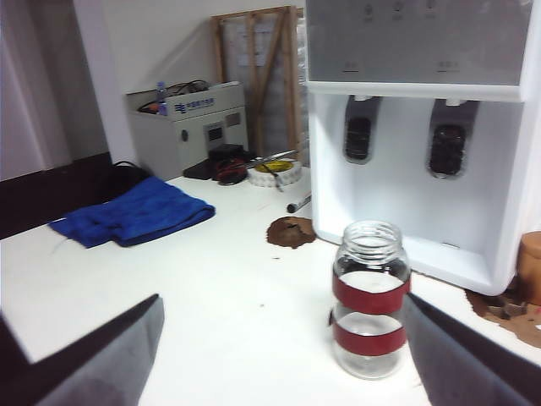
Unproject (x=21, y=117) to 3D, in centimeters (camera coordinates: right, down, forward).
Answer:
(-233.6, -77.6, 355.2)

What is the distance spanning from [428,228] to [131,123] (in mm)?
2087

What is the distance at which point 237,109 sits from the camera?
2368mm

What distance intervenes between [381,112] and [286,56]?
1962 mm

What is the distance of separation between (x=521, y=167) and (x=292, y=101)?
2.11 m

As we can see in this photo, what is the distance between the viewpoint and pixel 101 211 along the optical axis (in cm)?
66.9

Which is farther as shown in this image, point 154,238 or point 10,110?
point 10,110

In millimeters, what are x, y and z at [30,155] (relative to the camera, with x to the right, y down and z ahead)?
(-2350, -452, 3714)

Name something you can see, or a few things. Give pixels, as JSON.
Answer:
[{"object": "clear red-banded glass water bottle", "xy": [371, 298]}]

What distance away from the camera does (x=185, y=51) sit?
2.40 m

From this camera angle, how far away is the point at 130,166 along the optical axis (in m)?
2.32

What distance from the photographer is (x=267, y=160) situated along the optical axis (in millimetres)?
840

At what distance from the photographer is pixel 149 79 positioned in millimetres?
2292

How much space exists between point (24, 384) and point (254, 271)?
0.44 metres

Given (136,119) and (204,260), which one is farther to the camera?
(136,119)

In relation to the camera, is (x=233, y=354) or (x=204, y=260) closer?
(x=233, y=354)

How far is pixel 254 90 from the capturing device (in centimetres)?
249.9

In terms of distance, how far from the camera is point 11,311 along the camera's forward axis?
47.1 cm
